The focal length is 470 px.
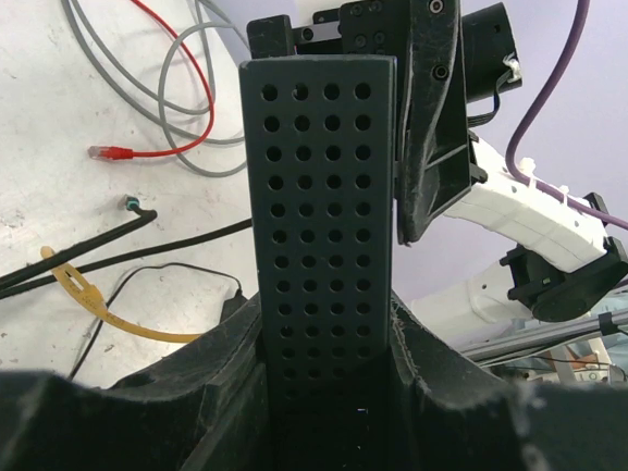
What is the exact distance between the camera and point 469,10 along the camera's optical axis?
2.338ft

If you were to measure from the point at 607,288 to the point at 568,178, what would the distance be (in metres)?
0.427

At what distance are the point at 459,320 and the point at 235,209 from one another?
0.353 m

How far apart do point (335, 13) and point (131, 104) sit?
0.429m

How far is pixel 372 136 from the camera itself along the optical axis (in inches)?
3.09

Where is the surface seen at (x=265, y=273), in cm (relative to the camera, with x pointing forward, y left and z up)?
(8.9, 0.9, -0.7)

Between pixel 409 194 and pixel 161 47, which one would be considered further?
pixel 161 47

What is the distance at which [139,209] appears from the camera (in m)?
0.549

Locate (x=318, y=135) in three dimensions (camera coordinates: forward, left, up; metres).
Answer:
(0.079, -0.001, 0.017)

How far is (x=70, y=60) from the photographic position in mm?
548

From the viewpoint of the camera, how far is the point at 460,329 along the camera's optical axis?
1.903ft

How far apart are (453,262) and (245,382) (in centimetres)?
89.4

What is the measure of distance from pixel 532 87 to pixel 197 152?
0.534m

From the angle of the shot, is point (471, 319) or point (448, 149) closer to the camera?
point (448, 149)

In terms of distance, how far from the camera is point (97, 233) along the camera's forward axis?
19.81 inches

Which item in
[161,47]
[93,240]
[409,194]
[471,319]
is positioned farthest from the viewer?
[161,47]

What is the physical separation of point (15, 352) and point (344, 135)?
0.423 meters

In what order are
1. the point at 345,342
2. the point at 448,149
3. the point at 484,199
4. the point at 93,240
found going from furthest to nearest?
1. the point at 93,240
2. the point at 484,199
3. the point at 448,149
4. the point at 345,342

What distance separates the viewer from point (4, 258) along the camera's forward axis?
0.421 metres

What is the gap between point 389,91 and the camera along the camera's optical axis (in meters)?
0.076

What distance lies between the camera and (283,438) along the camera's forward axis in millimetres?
62

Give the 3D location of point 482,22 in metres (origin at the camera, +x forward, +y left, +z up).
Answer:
(0.290, -0.107, 0.135)
